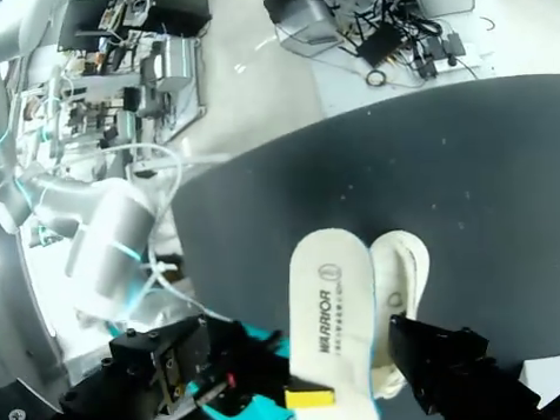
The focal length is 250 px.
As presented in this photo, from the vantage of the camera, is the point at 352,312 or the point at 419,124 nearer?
the point at 352,312

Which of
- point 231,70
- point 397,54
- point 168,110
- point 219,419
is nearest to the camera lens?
point 219,419

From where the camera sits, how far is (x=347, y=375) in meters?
0.15

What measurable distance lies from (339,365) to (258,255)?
0.32 metres

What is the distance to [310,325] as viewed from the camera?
171 millimetres

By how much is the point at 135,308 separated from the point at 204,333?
24.6 cm

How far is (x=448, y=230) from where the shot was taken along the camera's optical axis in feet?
0.79

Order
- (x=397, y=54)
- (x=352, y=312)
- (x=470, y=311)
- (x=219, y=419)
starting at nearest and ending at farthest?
(x=352, y=312) → (x=470, y=311) → (x=219, y=419) → (x=397, y=54)

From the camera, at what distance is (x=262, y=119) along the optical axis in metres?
1.35

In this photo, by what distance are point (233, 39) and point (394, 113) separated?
1.64 meters

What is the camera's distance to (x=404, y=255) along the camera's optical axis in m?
0.24

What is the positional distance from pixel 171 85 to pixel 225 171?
1.60 meters

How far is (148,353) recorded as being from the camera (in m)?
0.06

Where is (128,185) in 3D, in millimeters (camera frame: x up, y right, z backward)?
(35, -188, -268)

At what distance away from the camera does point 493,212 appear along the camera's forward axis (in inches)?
7.89

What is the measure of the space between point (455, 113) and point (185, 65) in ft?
6.24

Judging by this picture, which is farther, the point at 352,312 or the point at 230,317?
the point at 230,317

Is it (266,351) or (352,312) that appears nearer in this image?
(352,312)

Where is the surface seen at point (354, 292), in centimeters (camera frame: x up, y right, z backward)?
(-5.4, 4.9, -15.3)

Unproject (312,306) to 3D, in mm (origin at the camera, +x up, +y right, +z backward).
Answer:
(-70, 23, -171)

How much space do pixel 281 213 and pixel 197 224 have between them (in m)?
0.29

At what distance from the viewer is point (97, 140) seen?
2937 mm

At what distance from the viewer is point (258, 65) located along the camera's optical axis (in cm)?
131.5
